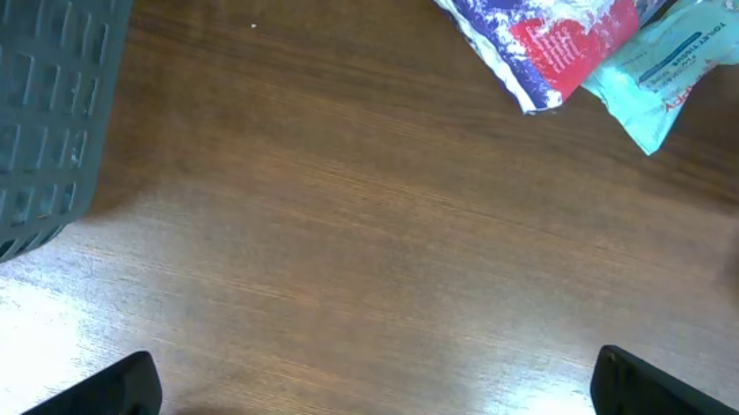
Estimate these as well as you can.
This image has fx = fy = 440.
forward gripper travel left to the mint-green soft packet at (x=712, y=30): 10.3 inches
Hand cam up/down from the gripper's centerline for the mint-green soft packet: up
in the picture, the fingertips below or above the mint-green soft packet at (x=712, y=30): below
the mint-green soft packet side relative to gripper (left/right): right
